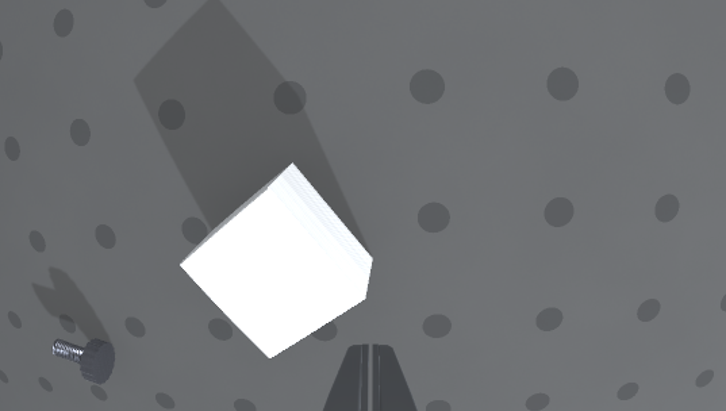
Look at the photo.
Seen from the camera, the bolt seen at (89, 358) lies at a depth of 16 cm.
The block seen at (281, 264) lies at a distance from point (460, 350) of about 8 cm.
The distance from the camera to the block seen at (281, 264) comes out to 12 cm.
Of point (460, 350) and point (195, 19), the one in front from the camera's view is point (195, 19).
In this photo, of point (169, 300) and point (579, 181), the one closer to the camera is point (579, 181).
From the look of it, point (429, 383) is 17 cm from the camera.
